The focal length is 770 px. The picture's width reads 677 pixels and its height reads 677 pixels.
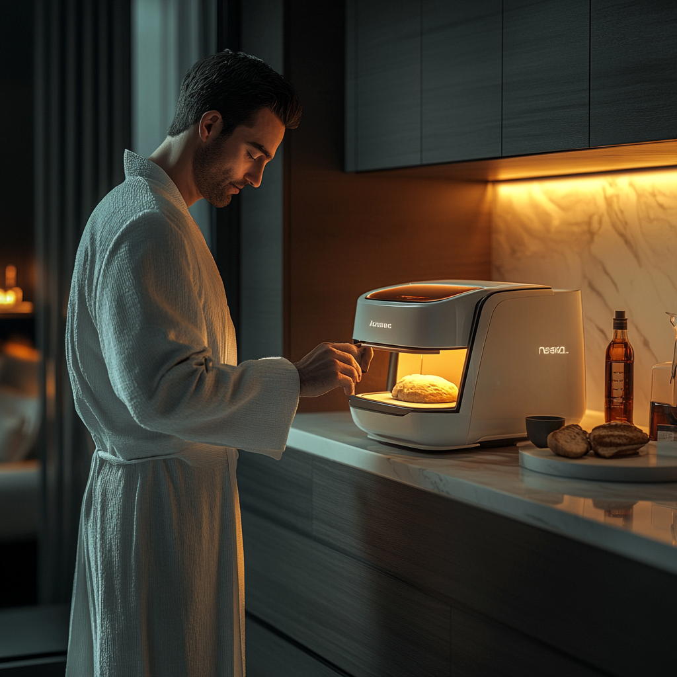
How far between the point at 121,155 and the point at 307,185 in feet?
1.99

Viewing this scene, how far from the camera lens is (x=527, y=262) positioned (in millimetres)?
2273

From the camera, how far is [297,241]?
6.82ft

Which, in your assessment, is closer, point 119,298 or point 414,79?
point 119,298

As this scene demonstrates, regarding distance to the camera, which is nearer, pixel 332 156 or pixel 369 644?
pixel 369 644

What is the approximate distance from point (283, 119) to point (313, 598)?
3.55 feet

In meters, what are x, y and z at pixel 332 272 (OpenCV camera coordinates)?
(-0.02, -0.18, 2.13)

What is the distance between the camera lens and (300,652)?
1866mm

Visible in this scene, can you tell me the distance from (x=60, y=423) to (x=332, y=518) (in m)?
0.99

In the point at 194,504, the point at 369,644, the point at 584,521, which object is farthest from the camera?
the point at 369,644

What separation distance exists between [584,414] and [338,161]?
0.95 m

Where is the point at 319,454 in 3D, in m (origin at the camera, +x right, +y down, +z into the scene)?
(-0.04, 0.27, 1.77)

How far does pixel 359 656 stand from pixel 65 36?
1.84 m

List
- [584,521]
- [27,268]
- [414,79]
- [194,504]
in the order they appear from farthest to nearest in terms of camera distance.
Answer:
[27,268] > [414,79] > [194,504] > [584,521]

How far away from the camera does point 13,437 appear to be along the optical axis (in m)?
2.31

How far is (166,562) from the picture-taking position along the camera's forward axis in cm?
132

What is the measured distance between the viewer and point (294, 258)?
81.9 inches

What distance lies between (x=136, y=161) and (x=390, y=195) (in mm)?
960

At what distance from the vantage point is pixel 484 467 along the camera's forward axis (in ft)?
4.80

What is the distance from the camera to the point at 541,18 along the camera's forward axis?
1.61 meters

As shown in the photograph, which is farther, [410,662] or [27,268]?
[27,268]

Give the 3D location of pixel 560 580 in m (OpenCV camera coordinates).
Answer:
(0.34, 0.37, 1.17)

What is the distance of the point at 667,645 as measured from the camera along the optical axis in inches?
39.7
